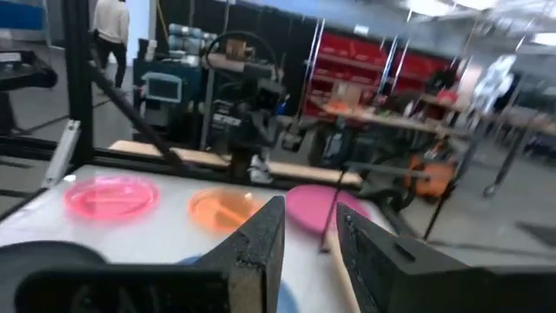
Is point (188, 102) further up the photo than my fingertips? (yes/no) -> yes
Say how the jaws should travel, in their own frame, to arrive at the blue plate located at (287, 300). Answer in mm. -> left: 1 millimeter; down: 245 millimeters; forward: 180 millimeters
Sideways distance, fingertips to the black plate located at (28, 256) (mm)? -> left: 327 millimeters
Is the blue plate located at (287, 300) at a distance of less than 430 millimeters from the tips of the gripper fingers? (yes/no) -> yes
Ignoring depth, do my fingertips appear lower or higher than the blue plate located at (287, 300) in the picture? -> higher
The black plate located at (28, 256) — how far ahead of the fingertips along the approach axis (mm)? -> roughly 188 millimeters
